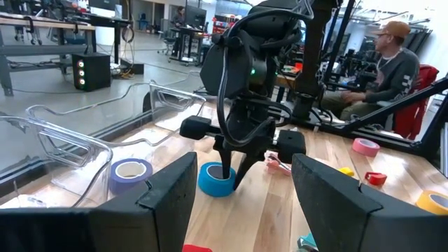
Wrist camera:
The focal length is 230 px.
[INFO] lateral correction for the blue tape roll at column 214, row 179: left
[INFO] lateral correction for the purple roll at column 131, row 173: left
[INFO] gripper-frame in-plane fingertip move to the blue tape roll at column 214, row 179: left by 2.8 centimetres, down by 13.9 centimetres
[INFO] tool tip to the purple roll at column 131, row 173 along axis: 19.2 centimetres
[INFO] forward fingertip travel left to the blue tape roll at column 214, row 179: 20.5 centimetres
